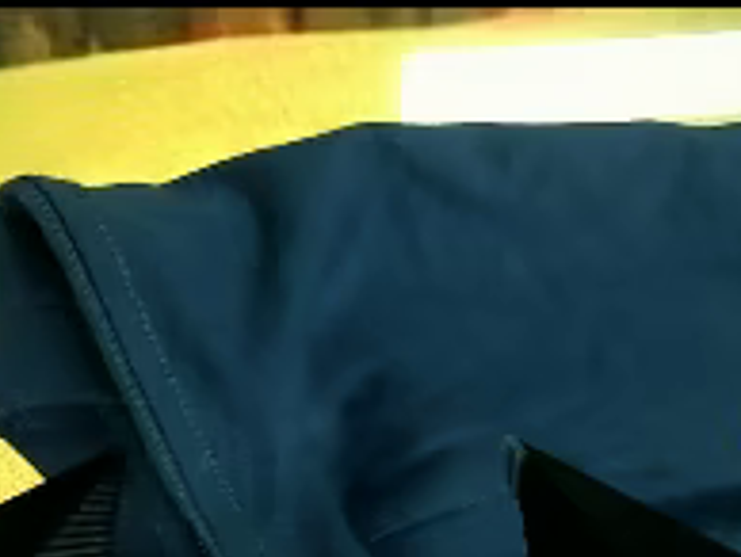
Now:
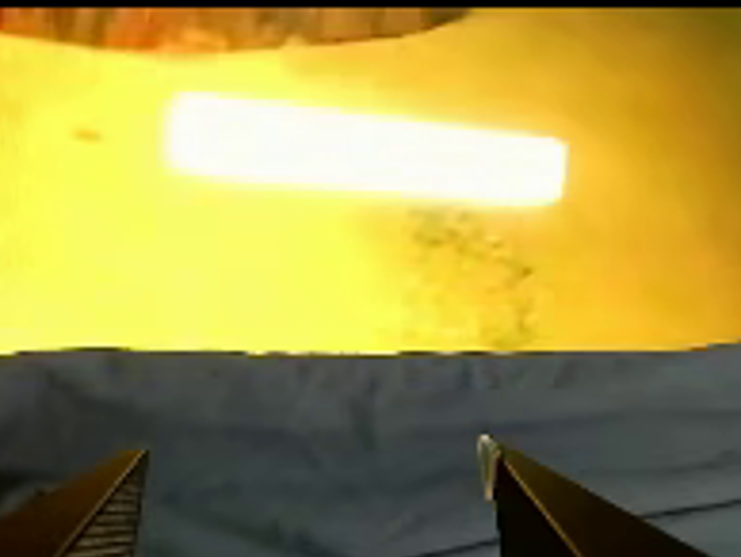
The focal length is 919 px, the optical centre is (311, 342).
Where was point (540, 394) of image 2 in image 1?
out of view
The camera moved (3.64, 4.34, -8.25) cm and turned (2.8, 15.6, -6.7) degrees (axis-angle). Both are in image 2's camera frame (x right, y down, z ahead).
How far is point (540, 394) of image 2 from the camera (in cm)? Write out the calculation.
In image 1: out of view, so can't triangulate
Estimated depth ≈ 35.7 cm
